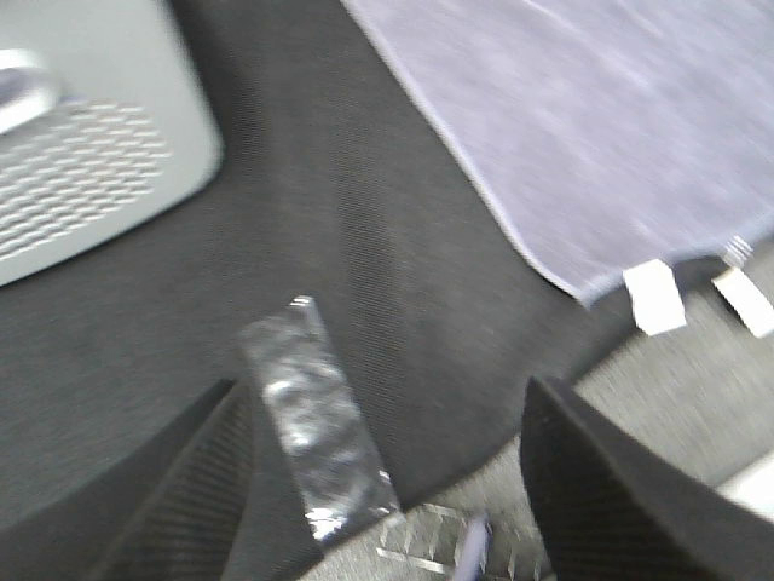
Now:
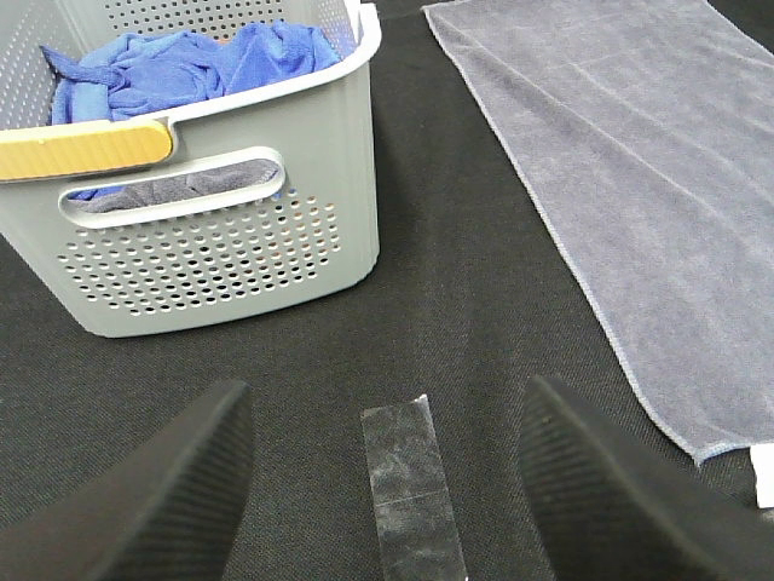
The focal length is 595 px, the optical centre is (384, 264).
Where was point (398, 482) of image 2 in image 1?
[298, 394]
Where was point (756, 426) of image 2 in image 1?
[629, 252]
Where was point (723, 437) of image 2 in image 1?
[600, 270]
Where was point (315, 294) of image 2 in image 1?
[152, 212]
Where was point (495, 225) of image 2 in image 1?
[343, 84]
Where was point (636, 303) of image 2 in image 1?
[503, 145]
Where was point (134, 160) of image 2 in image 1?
out of view
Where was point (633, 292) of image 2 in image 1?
[498, 134]
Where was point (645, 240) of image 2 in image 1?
[502, 72]
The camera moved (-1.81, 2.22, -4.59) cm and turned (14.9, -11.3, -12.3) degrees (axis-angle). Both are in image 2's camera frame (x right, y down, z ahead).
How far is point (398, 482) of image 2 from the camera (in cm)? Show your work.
In image 1: (298, 394)
Lens distortion: small
Corrected for the turn = (298, 394) rotated by (-14.9, 11.3, 12.3) degrees = (368, 555)
Shift in y = 555 − 482 = 73 px
Pixels from centre = 555 − 264 = 291 px
Depth = (focal length × move down − pixels from centre × move ahead) ÷ shift = (595 × 2.22 − 291 × (-4.59)) ÷ 73 = (1320.9 − (-1335.69)) ÷ 73 = 2656.59 ÷ 73 = 36.4 cm
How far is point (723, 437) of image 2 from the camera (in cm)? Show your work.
In image 1: (600, 270)
Lens distortion: small
Corrected for the turn = (600, 270) rotated by (-14.9, 11.3, 12.3) degrees = (735, 505)
Shift in y = 505 − 437 = 68 px
Pixels from centre = 505 − 264 = 241 px
Depth = (focal length × move down − pixels from centre × move ahead) ÷ shift = (595 × 2.22 − 241 × (-4.59)) ÷ 68 = (1320.9 − (-1106.19)) ÷ 68 = 2427.09 ÷ 68 = 35.7 cm
